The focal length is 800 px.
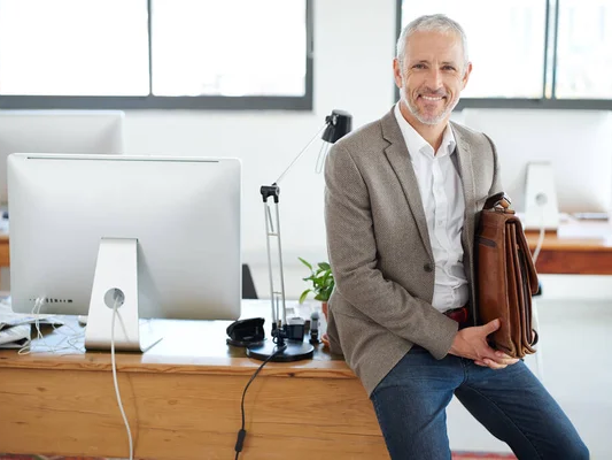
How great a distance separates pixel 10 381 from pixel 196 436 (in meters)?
0.47

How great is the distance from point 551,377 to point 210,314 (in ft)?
6.85

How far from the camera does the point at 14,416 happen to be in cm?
193

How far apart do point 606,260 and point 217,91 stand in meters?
2.83

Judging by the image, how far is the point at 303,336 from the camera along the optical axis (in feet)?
6.70

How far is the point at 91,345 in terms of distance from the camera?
1.94 m

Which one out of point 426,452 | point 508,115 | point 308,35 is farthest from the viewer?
point 308,35

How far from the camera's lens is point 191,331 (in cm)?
214

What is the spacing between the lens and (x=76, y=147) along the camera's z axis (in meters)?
3.15

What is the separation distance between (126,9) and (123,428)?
3666mm

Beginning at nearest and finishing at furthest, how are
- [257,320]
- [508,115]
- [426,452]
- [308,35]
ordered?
1. [426,452]
2. [257,320]
3. [508,115]
4. [308,35]

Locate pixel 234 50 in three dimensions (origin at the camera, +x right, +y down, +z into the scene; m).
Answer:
(-0.45, -1.13, 5.03)

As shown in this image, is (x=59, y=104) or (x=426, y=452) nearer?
(x=426, y=452)

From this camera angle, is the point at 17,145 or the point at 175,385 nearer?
the point at 175,385

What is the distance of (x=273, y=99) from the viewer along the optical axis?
490 cm

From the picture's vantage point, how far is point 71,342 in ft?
6.65

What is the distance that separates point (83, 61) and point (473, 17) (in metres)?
2.47

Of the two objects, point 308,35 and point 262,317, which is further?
point 308,35

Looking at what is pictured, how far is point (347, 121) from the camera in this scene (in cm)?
220

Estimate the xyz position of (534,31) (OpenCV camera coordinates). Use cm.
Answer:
(141, -122, 490)

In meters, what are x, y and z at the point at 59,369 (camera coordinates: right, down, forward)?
(-0.59, 0.33, 1.90)

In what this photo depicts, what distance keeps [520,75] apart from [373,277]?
11.6 feet

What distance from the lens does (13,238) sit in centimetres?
194
